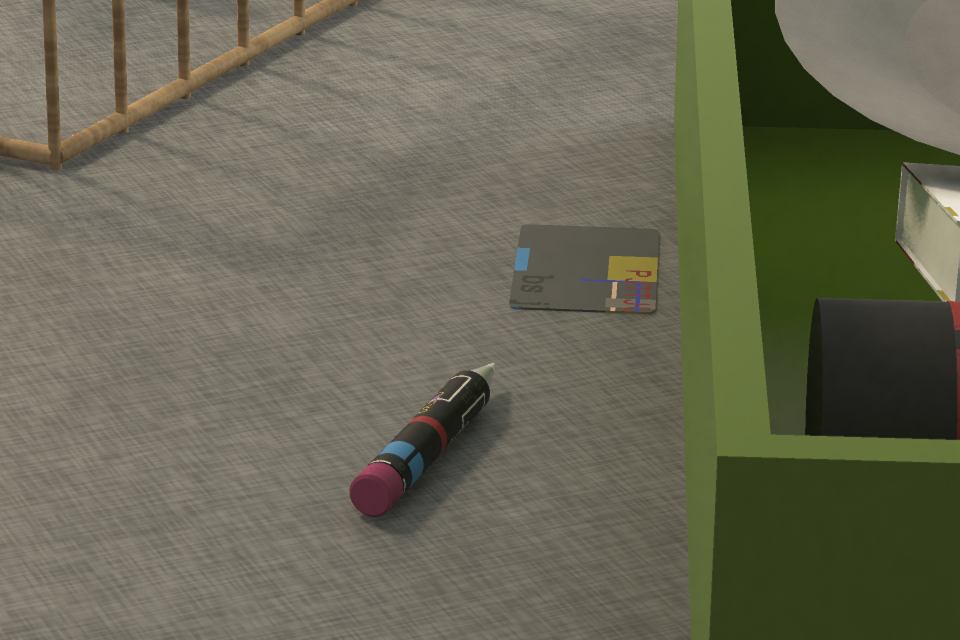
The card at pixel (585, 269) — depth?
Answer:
Approximately 48.4in.
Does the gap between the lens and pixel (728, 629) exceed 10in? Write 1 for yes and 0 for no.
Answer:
1
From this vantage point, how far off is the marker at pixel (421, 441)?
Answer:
Approximately 41.5in.
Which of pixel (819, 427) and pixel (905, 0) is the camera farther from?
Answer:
Pixel (905, 0).
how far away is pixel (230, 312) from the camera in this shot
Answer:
Approximately 46.8in.
